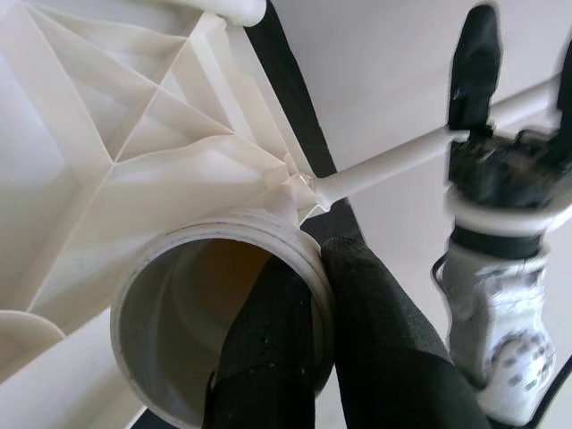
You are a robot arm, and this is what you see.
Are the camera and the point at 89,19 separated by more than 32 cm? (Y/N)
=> N
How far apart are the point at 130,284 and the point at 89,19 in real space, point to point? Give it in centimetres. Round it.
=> 19
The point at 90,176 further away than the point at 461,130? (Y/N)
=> N
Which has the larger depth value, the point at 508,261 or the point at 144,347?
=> point at 508,261
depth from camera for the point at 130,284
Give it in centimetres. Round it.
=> 7
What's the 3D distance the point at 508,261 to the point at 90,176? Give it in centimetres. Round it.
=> 22
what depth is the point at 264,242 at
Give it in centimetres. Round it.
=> 7
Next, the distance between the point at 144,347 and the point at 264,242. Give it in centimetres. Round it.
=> 4
